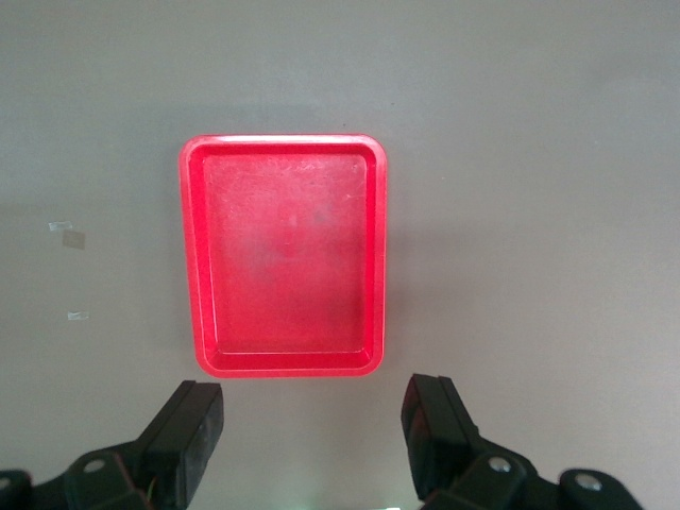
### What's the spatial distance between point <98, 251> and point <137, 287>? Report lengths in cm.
7.2 cm

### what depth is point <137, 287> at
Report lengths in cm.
58.3 cm

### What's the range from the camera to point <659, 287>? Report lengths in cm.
59.4 cm

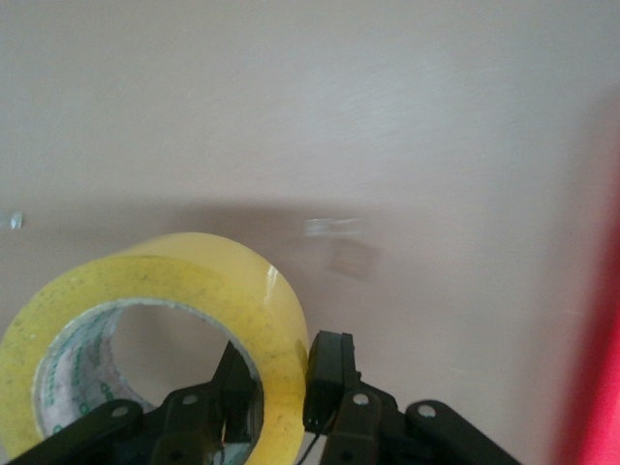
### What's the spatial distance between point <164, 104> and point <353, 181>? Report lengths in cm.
12.3 cm

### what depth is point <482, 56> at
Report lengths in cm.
22.0 cm

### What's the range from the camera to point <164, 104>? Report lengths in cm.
22.3 cm

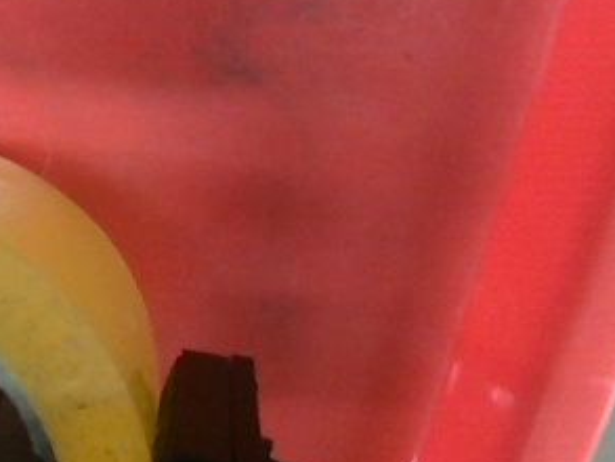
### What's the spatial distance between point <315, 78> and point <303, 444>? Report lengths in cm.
9.3 cm

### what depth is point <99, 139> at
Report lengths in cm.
17.1 cm

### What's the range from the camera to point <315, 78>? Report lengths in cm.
17.2 cm

